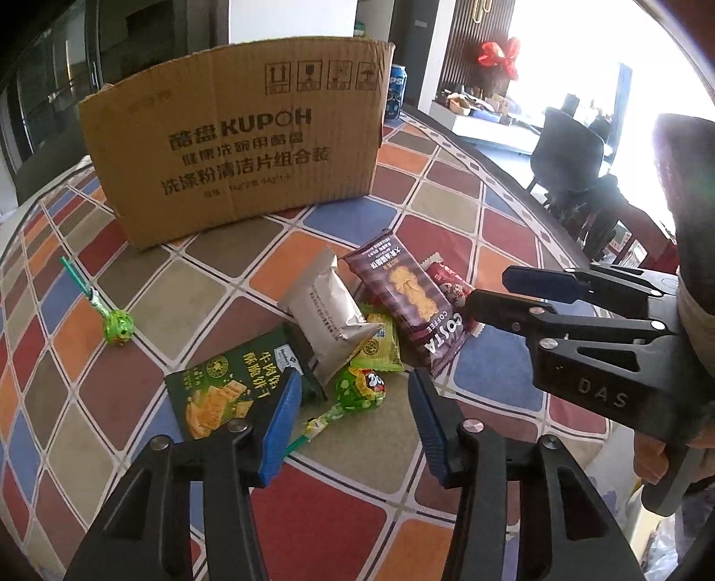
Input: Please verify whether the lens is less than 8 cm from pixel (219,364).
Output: no
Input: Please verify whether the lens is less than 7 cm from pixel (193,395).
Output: no
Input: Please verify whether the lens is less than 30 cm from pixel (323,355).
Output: yes
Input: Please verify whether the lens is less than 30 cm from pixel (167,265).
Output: yes
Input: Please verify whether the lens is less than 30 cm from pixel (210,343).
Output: yes
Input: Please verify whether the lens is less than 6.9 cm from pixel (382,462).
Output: no
